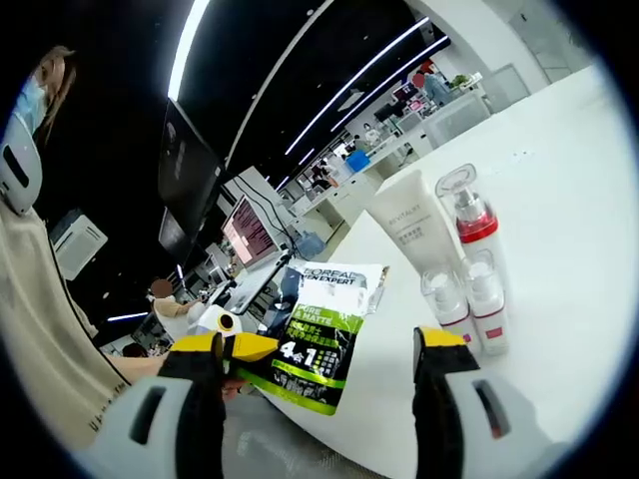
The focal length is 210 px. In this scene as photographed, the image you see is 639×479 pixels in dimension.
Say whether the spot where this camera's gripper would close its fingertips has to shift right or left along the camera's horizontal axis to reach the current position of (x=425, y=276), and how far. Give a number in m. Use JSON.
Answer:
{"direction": "right", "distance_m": 0.073}

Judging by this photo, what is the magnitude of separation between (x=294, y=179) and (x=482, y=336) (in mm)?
5608

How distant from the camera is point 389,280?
1.267ft

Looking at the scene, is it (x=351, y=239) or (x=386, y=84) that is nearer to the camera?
(x=351, y=239)

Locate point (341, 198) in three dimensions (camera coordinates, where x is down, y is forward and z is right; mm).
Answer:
(-585, 2942, 353)

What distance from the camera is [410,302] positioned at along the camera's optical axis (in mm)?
294

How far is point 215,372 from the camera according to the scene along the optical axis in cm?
6.7

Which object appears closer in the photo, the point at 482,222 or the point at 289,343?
the point at 482,222

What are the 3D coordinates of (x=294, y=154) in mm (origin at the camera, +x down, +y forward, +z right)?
(-2273, 5274, -619)

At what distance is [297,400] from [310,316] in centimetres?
7.8

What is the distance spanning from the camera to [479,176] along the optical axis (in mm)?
388

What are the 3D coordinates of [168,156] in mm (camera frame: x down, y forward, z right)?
(-313, 600, -562)

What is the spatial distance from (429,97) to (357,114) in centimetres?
250.0

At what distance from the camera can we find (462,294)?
12.5cm

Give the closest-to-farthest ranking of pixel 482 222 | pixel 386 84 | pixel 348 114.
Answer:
pixel 482 222, pixel 386 84, pixel 348 114

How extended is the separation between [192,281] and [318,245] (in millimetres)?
3120

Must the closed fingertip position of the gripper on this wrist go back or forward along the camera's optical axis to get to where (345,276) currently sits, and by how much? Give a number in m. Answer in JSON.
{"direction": "forward", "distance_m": 0.067}

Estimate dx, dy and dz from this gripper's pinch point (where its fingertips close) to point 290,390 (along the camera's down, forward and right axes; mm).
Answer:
(69, 10, -33)

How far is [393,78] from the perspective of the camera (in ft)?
12.768

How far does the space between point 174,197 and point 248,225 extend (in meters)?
0.410

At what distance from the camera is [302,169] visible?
17.771 ft

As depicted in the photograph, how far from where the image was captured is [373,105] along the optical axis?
15.033ft

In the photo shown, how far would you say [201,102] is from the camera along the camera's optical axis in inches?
75.37

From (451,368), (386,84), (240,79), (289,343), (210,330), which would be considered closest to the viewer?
(451,368)

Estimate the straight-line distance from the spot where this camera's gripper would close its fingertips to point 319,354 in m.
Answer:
0.046

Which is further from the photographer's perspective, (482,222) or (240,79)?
(240,79)

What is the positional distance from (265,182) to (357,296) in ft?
14.374
